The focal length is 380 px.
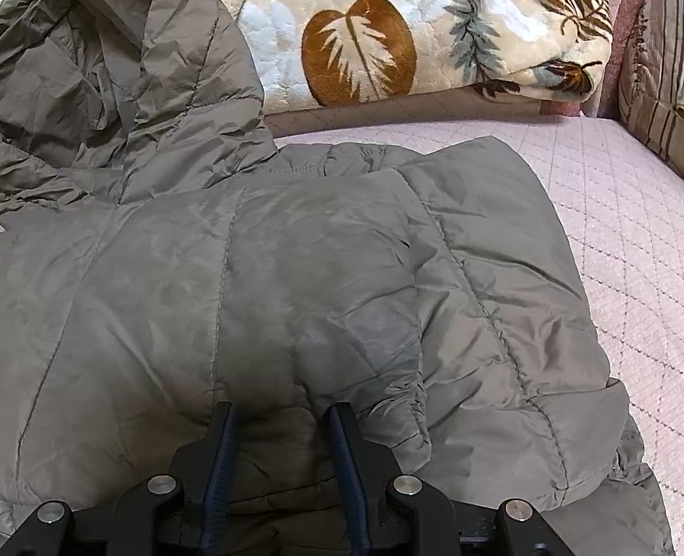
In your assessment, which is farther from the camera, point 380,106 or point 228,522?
point 380,106

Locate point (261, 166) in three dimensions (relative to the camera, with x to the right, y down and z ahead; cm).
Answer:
(-5.3, -7.8, 24.6)

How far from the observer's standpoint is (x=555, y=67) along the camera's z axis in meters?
0.311

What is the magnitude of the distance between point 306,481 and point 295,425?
0.054 ft

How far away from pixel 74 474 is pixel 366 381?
0.097 m

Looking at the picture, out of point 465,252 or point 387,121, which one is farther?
point 387,121

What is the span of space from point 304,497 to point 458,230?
12.3cm

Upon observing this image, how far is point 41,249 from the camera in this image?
149 millimetres

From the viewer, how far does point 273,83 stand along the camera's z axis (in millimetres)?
330

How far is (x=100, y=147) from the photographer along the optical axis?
293 mm

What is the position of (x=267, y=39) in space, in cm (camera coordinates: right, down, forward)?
(-6.2, -23.6, 30.8)

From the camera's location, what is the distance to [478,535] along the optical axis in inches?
2.43

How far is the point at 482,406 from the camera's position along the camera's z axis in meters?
0.108

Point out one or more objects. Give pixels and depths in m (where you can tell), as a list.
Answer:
- leaf-patterned blanket [380, 18]: 0.299 m
- pink mattress [655, 272]

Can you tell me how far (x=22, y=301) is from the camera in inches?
4.90

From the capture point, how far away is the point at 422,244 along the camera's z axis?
0.156m

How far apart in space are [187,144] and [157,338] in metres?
0.176

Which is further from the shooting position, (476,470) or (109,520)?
(476,470)
